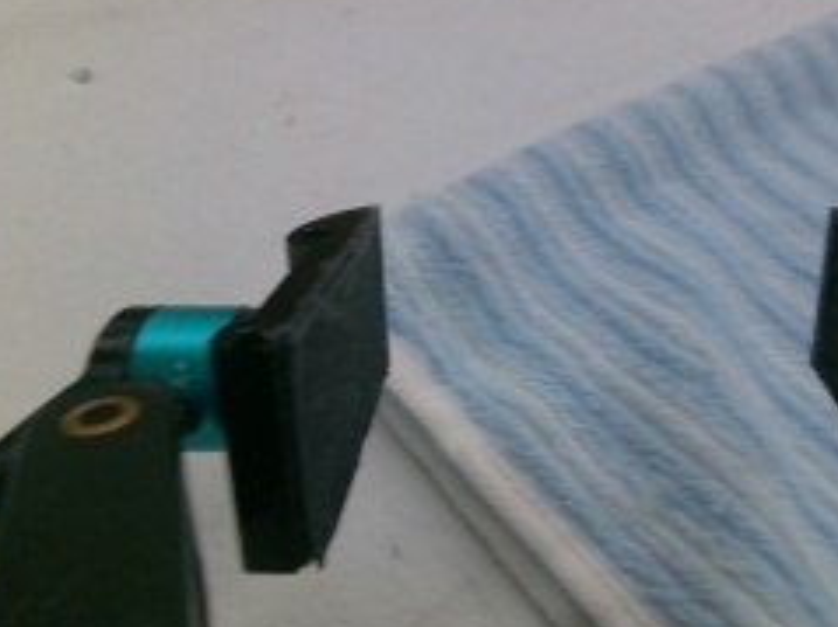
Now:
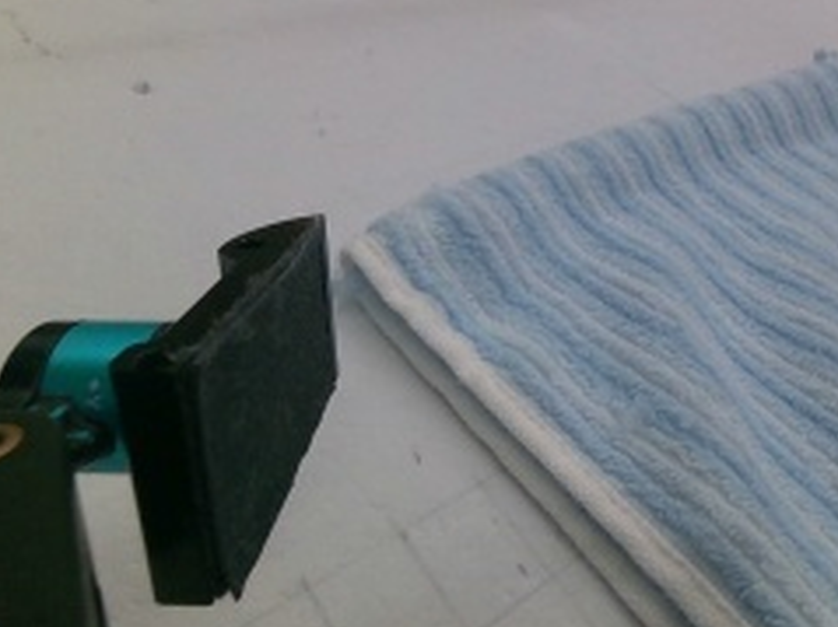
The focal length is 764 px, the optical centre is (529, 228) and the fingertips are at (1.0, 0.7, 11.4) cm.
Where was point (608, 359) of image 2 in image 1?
[623, 413]
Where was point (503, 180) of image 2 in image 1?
[498, 182]
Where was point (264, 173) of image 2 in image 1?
[222, 179]
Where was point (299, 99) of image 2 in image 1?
[266, 79]
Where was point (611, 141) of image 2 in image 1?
[629, 122]
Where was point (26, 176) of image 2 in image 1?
out of view
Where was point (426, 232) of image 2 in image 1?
[405, 259]
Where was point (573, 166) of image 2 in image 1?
[582, 157]
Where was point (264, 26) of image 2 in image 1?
out of view
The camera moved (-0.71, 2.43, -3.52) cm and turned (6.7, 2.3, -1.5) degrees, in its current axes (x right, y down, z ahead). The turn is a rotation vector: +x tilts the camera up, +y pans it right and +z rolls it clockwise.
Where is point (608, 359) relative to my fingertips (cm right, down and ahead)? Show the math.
In image 1: (623, 413)
Lens distortion: small
Corrected for the turn = (623, 413) rotated by (-6.7, -2.3, 1.5) degrees = (589, 512)
Shift in y = 512 − 359 = 153 px
Pixels from centre = 512 − 228 = 284 px
Depth = (focal length × move down − pixels from centre × move ahead) / shift = (764 × 2.43 − 284 × (-3.52)) / 153 = (1856.52 − (-999.68)) / 153 = 2856.2 / 153 = 18.7 cm
Right of the camera = (x − centre x) × depth / focal length = (608 − 529) × 18.7 / 764 = 1.9 cm
Down from the camera = (y − centre y) × depth / focal length = (359 − 228) × 18.7 / 764 = 3.2 cm
From the fingertips = (right, down, depth) − fingertips = (1.9, 3.2, 18.7) − (1.0, 0.7, 11.4) = (0.9, 2.5, 7.3) cm
Between the fingers? no
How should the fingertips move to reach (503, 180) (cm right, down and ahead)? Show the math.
In image 1: (498, 182)
Lens distortion: small
Corrected for the turn = (498, 182) rotated by (-6.7, -2.3, 1.5) degrees = (467, 270)
Shift in y = 270 − 180 = 90 px
Pixels from centre = 270 − 228 = 42 px
Depth = (focal length × move down − pixels from centre × move ahead) / shift = (764 × 2.43 − 42 × (-3.52)) / 90 = (1856.52 − (-147.84)) / 90 = 2004.36 / 90 = 22.3 cm
Right of the camera = (x − centre x) × depth / focal length = (503 − 529) × 22.3 / 764 = -0.8 cm
Down from the camera = (y − centre y) × depth / focal length = (180 − 228) × 22.3 / 764 = -1.4 cm
From the fingertips = (right, down, depth) − fingertips = (-0.8, -1.4, 22.3) − (1.0, 0.7, 11.4) = (-1.8, -2.1, 10.9) cm
Between the fingers? no
